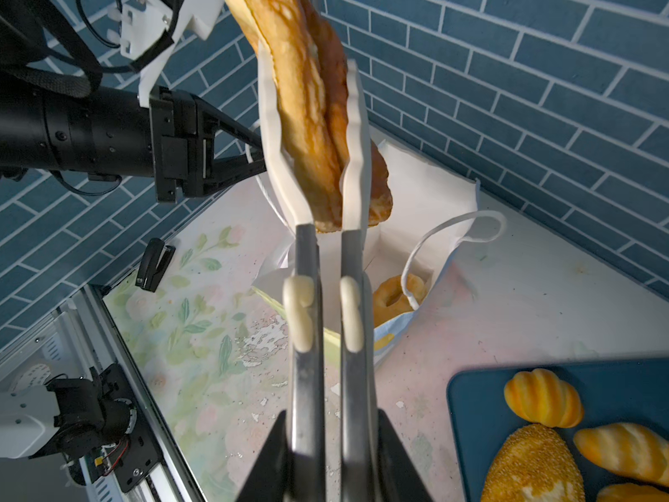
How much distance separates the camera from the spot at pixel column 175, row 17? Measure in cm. 18.3 cm
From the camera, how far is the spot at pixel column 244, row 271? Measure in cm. 58.7 cm
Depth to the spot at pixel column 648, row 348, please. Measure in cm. 43.1 cm
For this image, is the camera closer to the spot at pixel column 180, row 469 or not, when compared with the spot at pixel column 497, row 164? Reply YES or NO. YES
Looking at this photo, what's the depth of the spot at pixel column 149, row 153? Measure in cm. 21.1 cm
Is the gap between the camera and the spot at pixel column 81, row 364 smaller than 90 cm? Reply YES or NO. YES
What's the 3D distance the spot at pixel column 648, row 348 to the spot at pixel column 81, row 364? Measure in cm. 98.6 cm
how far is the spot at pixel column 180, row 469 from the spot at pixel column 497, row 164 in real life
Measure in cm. 74.8 cm
